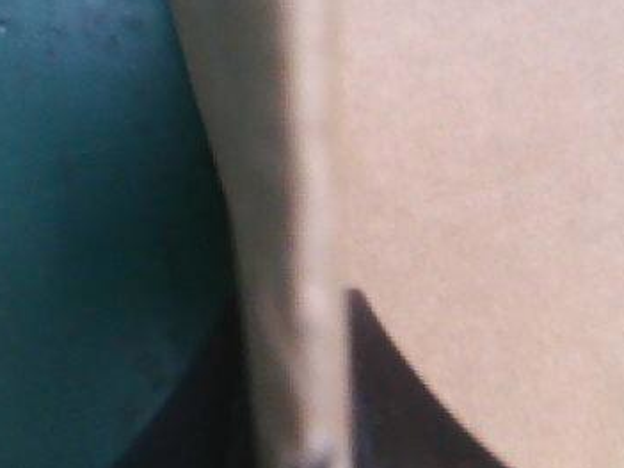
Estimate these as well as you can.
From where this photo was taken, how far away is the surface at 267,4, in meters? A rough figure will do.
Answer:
0.16
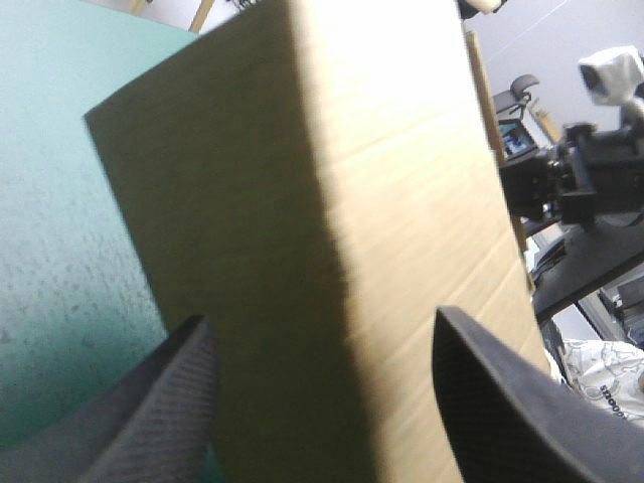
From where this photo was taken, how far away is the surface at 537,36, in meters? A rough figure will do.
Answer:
3.50
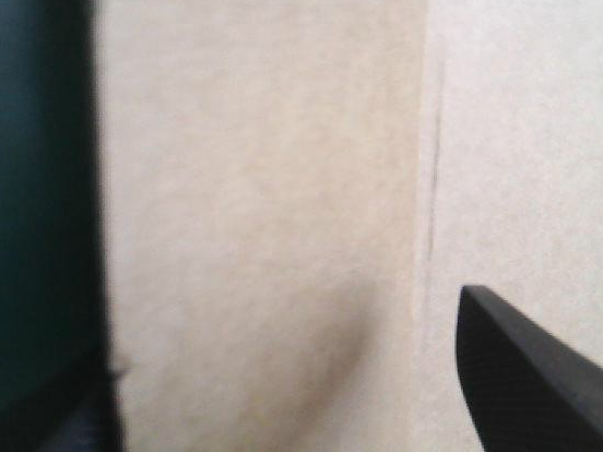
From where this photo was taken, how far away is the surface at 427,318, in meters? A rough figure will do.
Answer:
0.18
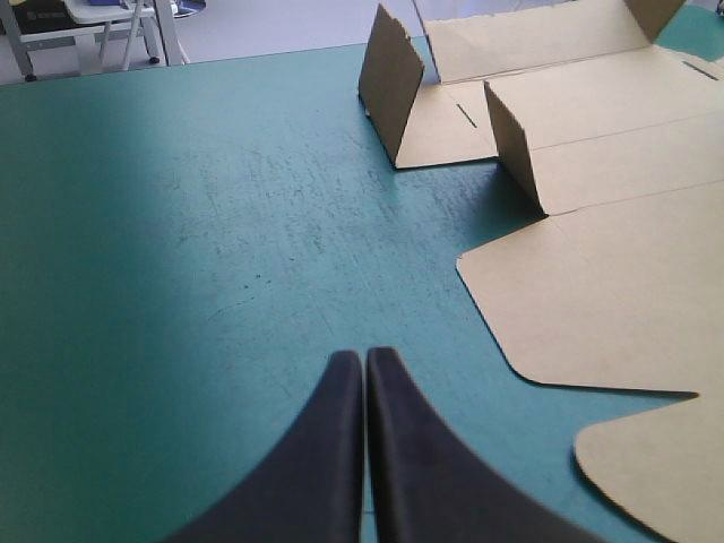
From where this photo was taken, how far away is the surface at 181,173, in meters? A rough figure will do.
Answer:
0.52
